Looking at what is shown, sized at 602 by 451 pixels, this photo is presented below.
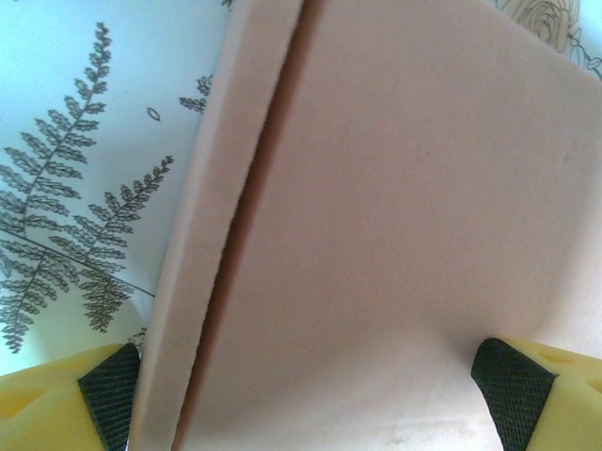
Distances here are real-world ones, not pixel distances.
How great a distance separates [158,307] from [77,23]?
2.47 inches

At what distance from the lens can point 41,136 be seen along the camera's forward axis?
75mm

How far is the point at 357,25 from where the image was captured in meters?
0.079

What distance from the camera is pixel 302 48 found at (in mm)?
77

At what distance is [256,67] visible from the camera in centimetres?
7.4

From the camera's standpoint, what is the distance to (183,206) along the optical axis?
3.30 inches

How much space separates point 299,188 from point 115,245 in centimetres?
4.7

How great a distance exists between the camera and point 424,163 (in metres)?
0.093

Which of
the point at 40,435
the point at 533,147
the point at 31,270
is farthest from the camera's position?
the point at 533,147

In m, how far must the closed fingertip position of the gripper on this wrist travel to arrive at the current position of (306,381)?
0.008

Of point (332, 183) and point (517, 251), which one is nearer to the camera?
point (332, 183)

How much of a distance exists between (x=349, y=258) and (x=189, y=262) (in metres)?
0.038

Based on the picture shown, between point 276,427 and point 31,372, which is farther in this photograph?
point 276,427

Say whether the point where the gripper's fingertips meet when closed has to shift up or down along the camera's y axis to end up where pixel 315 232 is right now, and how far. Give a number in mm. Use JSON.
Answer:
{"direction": "up", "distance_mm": 33}

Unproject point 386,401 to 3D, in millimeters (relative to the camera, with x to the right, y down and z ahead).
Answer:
(25, 53, 110)

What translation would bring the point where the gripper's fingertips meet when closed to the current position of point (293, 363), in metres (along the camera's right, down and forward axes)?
(-0.004, 0.001, 0.000)

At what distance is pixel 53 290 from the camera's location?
0.087m

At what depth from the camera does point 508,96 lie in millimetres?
97

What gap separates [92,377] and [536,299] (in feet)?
0.433

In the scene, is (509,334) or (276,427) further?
(509,334)

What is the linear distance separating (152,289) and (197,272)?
0.023m

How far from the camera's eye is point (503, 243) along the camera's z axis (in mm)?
110

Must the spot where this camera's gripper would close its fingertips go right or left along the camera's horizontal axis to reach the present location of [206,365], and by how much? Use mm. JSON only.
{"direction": "left", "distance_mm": 25}

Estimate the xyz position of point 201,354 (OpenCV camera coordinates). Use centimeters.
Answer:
(-2.4, 3.0, 8.4)

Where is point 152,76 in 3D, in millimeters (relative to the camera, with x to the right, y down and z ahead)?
(-32, -32, 77)

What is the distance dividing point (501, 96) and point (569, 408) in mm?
74

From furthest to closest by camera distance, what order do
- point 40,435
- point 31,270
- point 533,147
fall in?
point 533,147, point 31,270, point 40,435
